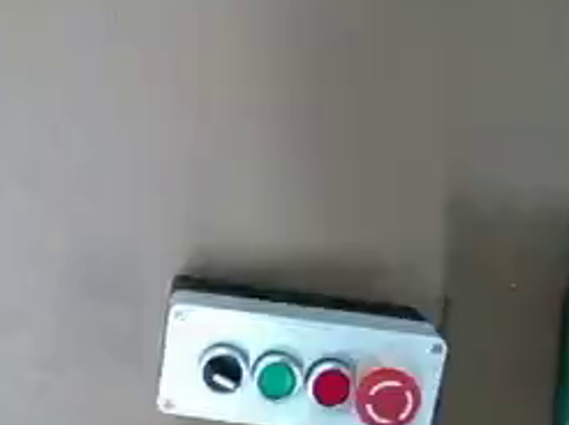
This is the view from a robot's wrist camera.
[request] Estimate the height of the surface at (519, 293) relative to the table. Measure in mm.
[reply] ~0 millimetres
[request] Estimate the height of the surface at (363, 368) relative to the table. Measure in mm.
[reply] ~64 millimetres
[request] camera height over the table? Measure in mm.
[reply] ~583 millimetres
